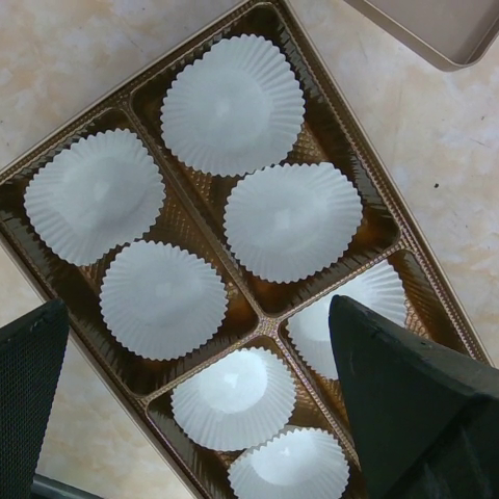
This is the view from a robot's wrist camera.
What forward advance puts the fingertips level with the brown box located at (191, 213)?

4.1 inches

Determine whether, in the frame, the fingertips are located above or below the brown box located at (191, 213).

below

